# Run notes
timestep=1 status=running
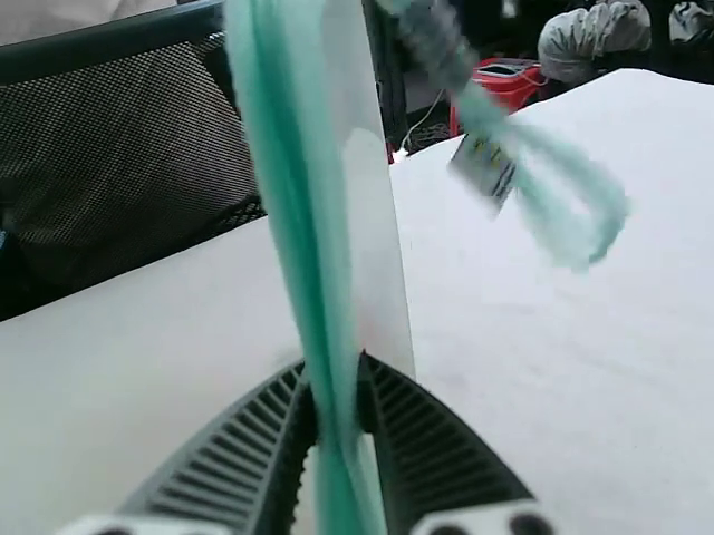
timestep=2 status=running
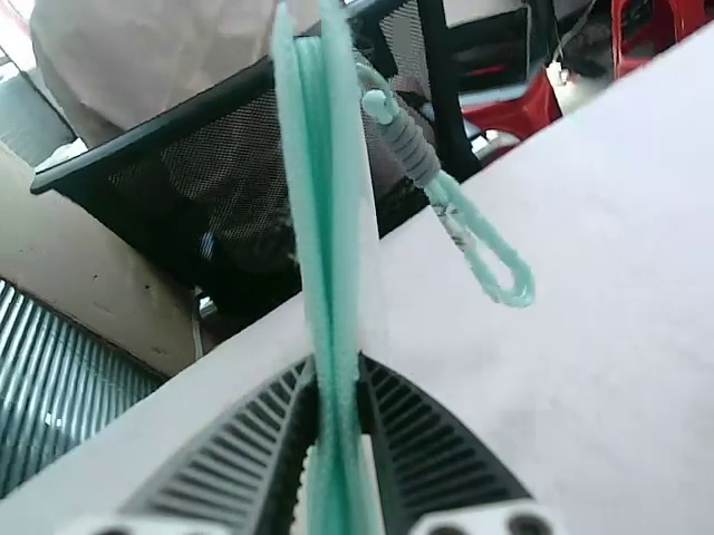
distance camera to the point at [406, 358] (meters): 0.394
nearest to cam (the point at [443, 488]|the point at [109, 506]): point at [443, 488]
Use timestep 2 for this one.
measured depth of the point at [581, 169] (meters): 0.438
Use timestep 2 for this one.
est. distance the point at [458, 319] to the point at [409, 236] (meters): 0.129
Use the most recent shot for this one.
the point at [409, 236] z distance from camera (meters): 0.498
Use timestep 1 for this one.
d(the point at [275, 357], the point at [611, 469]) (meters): 0.213
